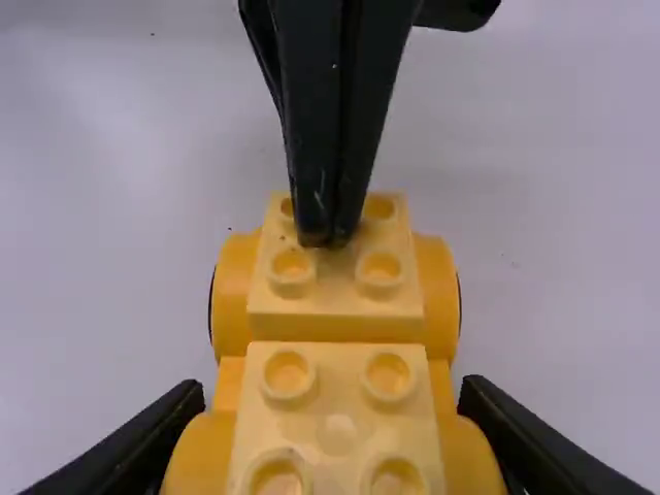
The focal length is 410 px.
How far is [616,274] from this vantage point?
134 millimetres

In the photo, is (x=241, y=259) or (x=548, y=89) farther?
(x=548, y=89)

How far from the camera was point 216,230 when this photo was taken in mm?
145

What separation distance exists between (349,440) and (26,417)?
9.1 cm

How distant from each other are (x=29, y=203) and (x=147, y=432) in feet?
0.429

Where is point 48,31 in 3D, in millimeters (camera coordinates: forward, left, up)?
(257, 181, 142)

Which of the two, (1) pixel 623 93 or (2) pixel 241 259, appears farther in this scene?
(1) pixel 623 93

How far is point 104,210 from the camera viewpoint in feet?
0.497

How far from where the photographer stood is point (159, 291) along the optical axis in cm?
12.8

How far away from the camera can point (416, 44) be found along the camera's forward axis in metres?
0.248

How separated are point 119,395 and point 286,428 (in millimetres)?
66

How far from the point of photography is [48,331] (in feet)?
0.389

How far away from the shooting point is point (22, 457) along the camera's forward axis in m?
0.097

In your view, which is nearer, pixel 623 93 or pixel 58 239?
pixel 58 239

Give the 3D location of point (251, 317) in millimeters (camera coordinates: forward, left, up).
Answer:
(74, 15, -12)

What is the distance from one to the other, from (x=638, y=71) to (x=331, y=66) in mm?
253

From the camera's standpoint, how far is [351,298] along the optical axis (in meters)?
0.074

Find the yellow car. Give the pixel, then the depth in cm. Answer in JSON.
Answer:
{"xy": [335, 321], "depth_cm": 7.2}
